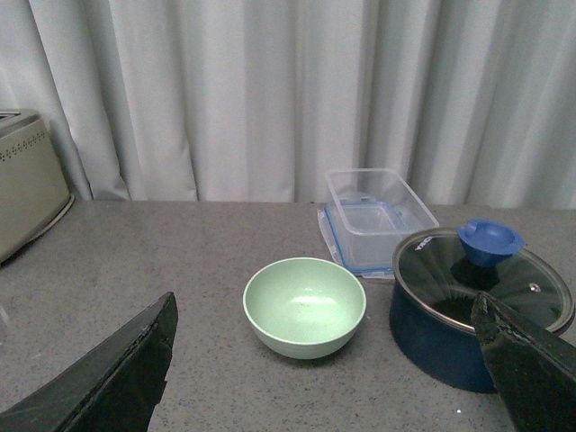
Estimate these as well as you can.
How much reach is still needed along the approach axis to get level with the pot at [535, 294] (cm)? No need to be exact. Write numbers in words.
Nineteen centimetres.

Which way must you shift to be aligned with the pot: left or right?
Right.

